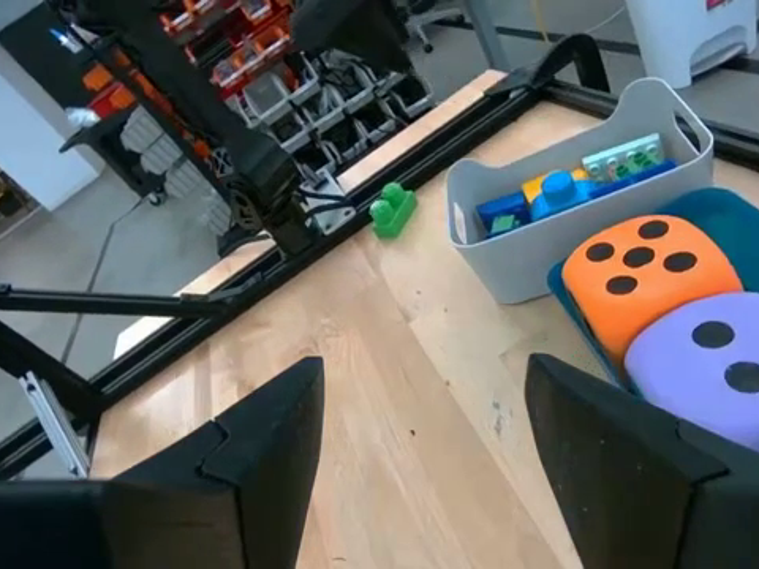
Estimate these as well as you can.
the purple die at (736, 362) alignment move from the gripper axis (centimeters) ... 15.6 right / 5.8 down
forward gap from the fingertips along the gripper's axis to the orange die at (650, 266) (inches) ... 7.1
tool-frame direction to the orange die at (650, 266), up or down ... down
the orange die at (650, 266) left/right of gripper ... right
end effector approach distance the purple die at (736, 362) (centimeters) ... 11.0
